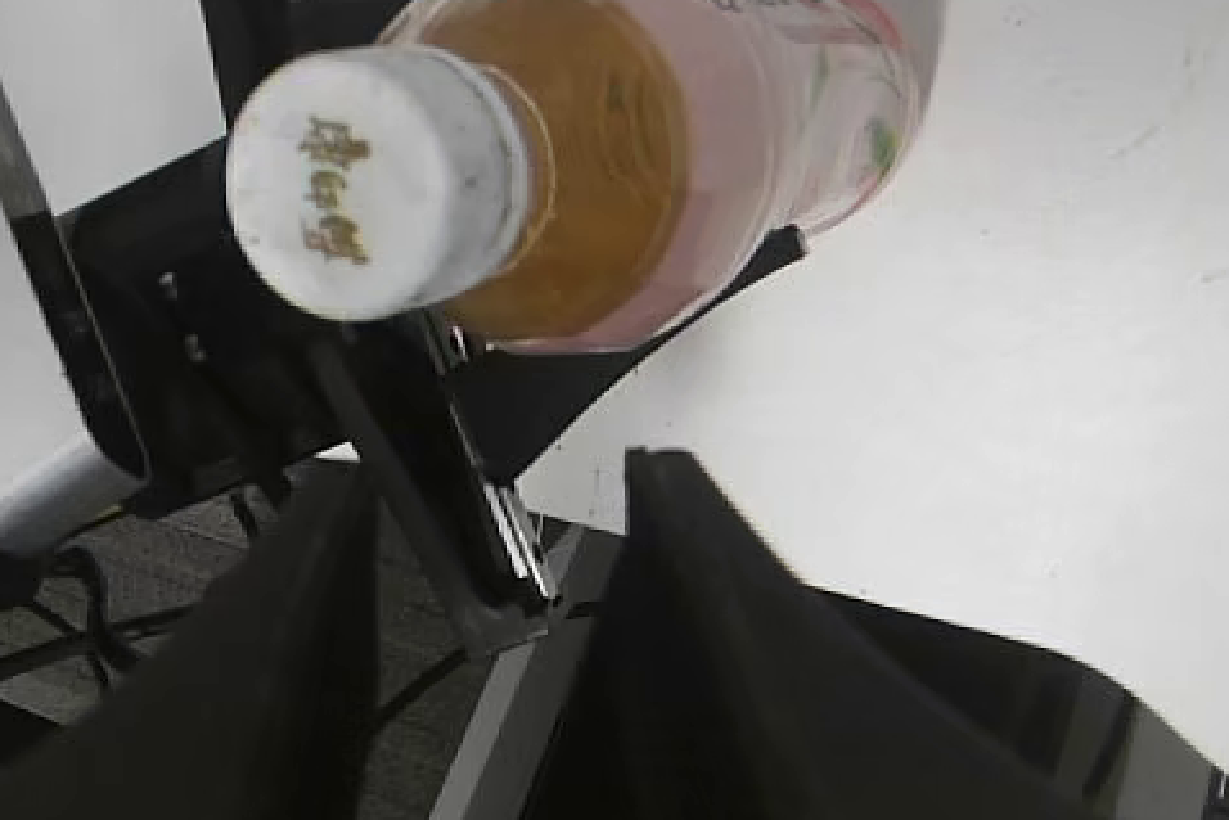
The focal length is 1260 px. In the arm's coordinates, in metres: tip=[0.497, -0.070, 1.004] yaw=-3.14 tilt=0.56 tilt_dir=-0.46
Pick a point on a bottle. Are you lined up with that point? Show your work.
Bottle: at (572, 140)
Where the gripper would land: (919, 239)
Offset right in the image ≈ -0.007 m
Offset up in the image ≈ 0.037 m
Image right, in the arm's axes = (cos(yaw), sin(yaw)) = (cos(-3.14), sin(-3.14)) = (-1.000, -0.002)
Image up, in the arm's axes = (-sin(yaw), cos(yaw)) = (0.002, -1.000)
Move = offset right × image right + offset up × image up = -0.007 × (-1.000, -0.002) + 0.037 × (0.002, -1.000) = (0.007, -0.037) m
Target = tip + move = (0.497, -0.070) + (0.007, -0.037) = (0.504, -0.107) m
Length of the move = √(0.007² + (-0.037)²) = 0.038 m
Lined up (within 0.02 m)? 0.038 ≥ 0.02, so no
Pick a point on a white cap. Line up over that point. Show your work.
White cap: at (379, 163)
Where the gripper would land: (919, 239)
Offset right in the image ≈ -0.014 m
Offset up in the image ≈ 0.037 m
Image right, in the arm's axes = (cos(yaw), sin(yaw)) = (cos(-3.14), sin(-3.14)) = (-1.000, -0.002)
Image up, in the arm's axes = (-sin(yaw), cos(yaw)) = (0.002, -1.000)
Move = offset right × image right + offset up × image up = -0.014 × (-1.000, -0.002) + 0.037 × (0.002, -1.000) = (0.014, -0.037) m
Target = tip + move = (0.497, -0.070) + (0.014, -0.037) = (0.511, -0.107) m
Length of the move = √(0.014² + (-0.037)²) = 0.040 m
Lined up before moving (within 0.02 m)? 0.040 ≥ 0.02, so no
